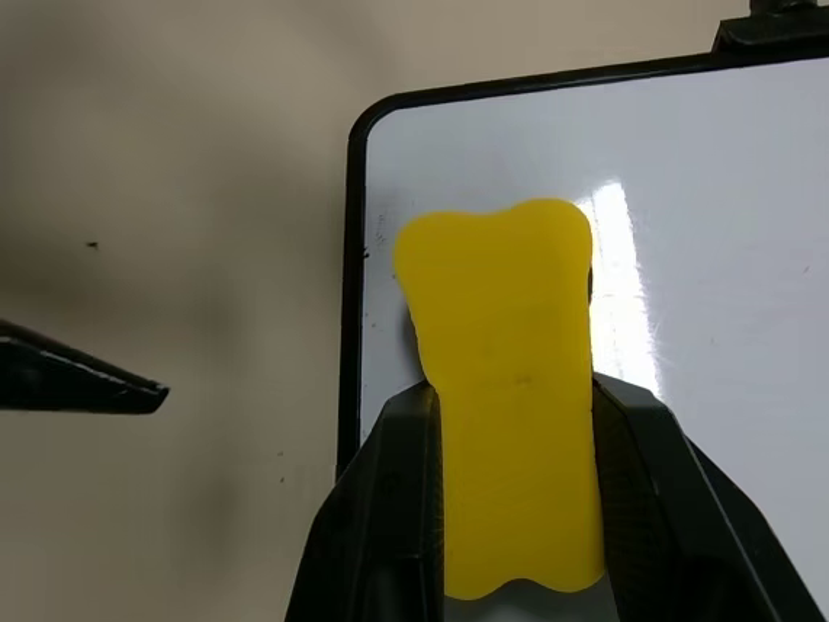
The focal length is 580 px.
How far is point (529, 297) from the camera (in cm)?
9.6
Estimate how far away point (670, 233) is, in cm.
12.4
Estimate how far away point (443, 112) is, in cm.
13.7
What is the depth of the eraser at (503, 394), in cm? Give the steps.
Actual size ≈ 6.0 cm
Edges: (490, 213), (517, 578)
Size in pixels = √((517 - 490)² + (578 - 213)²) = 366 px
Distance = focal length × actual size / size in pixels = 580 × 6.0 / 366 = 9.5 cm
